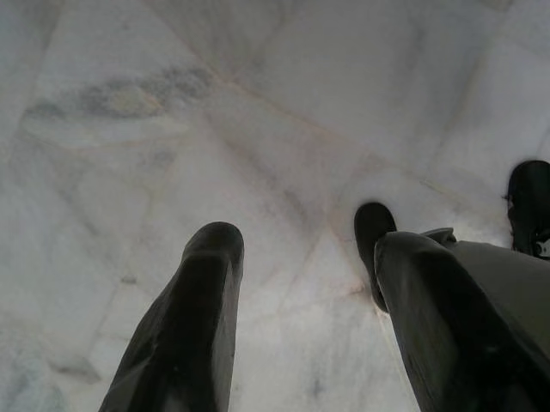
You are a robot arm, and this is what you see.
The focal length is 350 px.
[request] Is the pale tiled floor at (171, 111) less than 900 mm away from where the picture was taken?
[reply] Yes.
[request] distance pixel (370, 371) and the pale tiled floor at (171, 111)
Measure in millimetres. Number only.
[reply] 626
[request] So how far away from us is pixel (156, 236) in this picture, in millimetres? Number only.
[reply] 695
